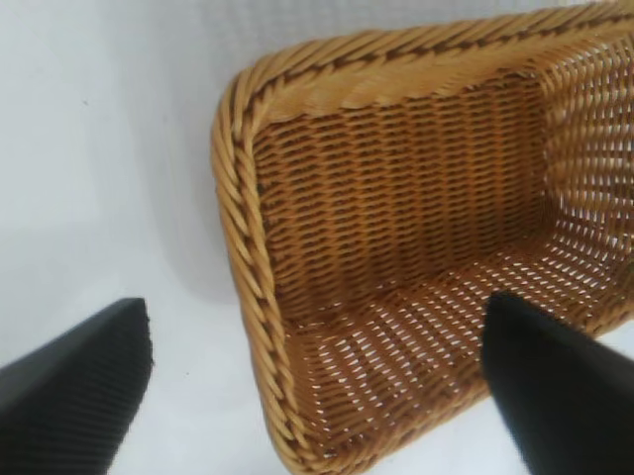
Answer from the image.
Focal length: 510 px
1. Tell me how much more distant the point at (397,390) is than the point at (37,407). Answer in centimetres. No need to be exact.
The point at (397,390) is farther from the camera than the point at (37,407) by 19cm.
2. The point at (152,164) and the point at (563,123): which of them is farther from the lens?
Of the two, the point at (152,164) and the point at (563,123), the farther is the point at (563,123).
3. How far does the point at (156,64) lie from the point of view of this shot in centimetres? No need to be exact.
The point at (156,64) is at a depth of 25cm.
4. If I'm looking through this camera, how far away is the point at (385,323) in centimetres? No need to be exact.
Judging by eye, the point at (385,323) is 31cm from the camera.
5. How far away from the viewer does the point at (548,325) sit in centimetres? No need to be exact.
From where the picture was taken, the point at (548,325) is about 10cm away.
